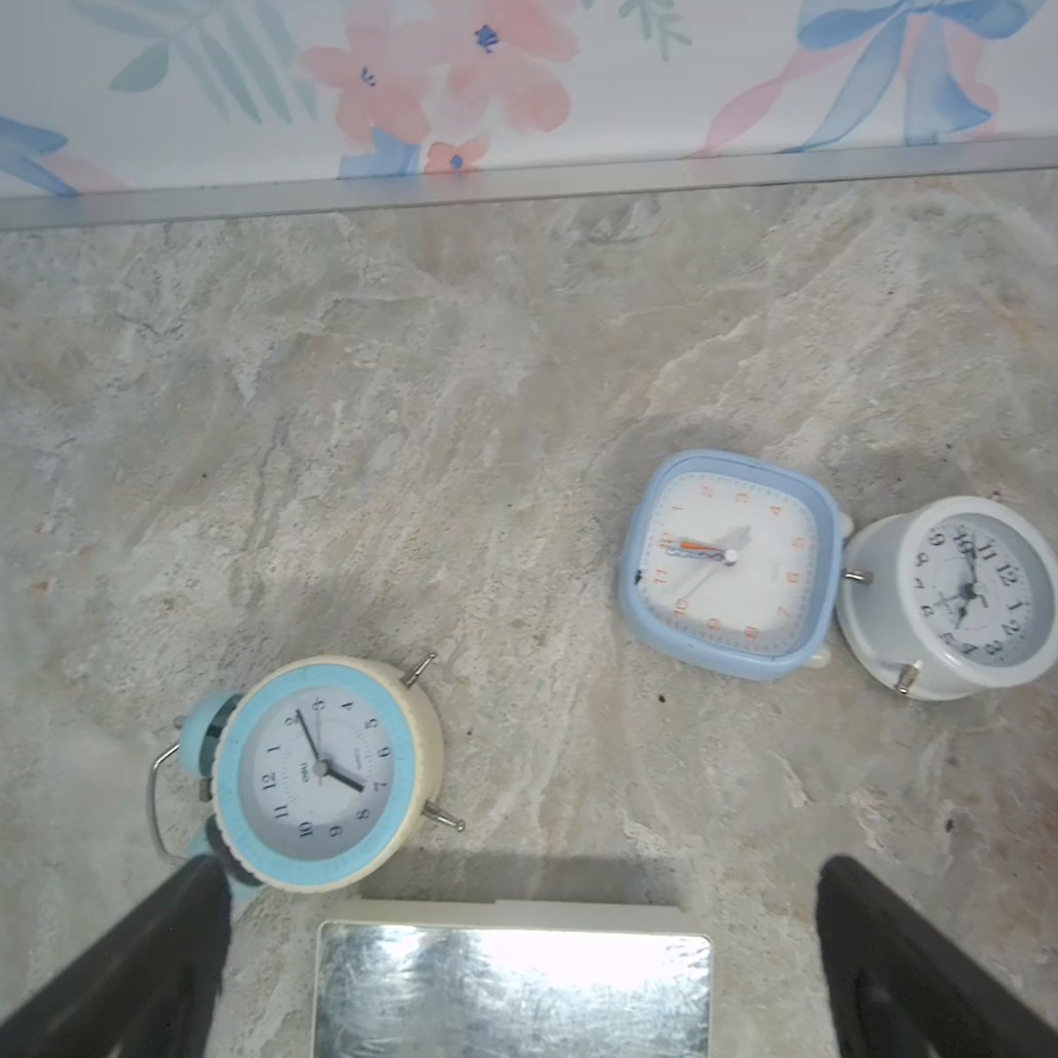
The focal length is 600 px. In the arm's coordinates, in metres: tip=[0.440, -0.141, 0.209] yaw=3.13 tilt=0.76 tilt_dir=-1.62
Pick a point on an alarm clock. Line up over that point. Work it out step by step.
Alarm clock: pixel (734, 543)
Going straight down, the gripper lands at: (523, 781)
Error right in the picture ~ 0.097 m
Error up in the picture ~ 0.098 m
Picture right, in the arm's axes = (cos(yaw), sin(yaw)) = (cos(3.13), sin(3.13)) = (-1.000, 0.012)
Picture up, in the arm's axes = (-sin(yaw), cos(yaw)) = (-0.012, -1.000)
Move = error right * picture right + error up * picture up = 0.097 * (-1.000, 0.012) + 0.098 * (-0.012, -1.000) = (-0.098, -0.097) m
Target = tip + move = (0.440, -0.141) + (-0.098, -0.097) = (0.342, -0.238) m
Length of the move = sqrt((-0.098)**2 + (-0.097)**2) = 0.138 m
Lined up before the move (within 0.02 m)? 0.138 >= 0.02, so no
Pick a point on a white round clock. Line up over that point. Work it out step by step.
White round clock: pixel (954, 599)
Going straight down, the gripper lands at: (523, 781)
Error right in the picture ~ 0.192 m
Error up in the picture ~ 0.073 m
Picture right, in the arm's axes = (cos(yaw), sin(yaw)) = (cos(3.13), sin(3.13)) = (-1.000, 0.012)
Picture up, in the arm's axes = (-sin(yaw), cos(yaw)) = (-0.012, -1.000)
Move = error right * picture right + error up * picture up = 0.192 * (-1.000, 0.012) + 0.073 * (-0.012, -1.000) = (-0.193, -0.071) m
Target = tip + move = (0.440, -0.141) + (-0.193, -0.071) = (0.247, -0.212) m
Length of the move = sqrt((-0.193)**2 + (-0.071)**2) = 0.206 m
Lined up before the move (within 0.02 m)? 0.206 >= 0.02, so no
